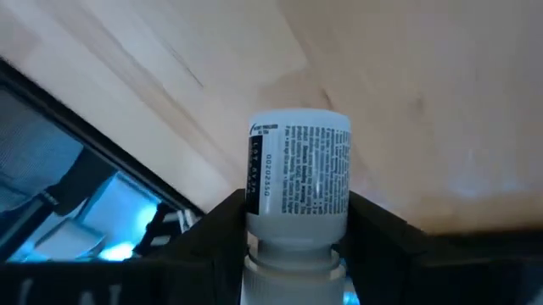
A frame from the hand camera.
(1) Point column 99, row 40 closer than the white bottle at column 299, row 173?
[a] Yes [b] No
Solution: b
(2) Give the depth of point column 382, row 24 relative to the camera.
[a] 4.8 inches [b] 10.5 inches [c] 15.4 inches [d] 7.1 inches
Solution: a
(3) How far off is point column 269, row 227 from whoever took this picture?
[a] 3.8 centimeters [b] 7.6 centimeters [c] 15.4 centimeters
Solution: b
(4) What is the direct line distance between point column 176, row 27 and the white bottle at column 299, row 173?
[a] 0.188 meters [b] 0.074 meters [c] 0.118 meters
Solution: c
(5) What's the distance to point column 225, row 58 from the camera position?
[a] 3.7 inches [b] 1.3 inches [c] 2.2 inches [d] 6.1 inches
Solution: d
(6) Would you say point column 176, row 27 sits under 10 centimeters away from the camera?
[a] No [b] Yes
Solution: a
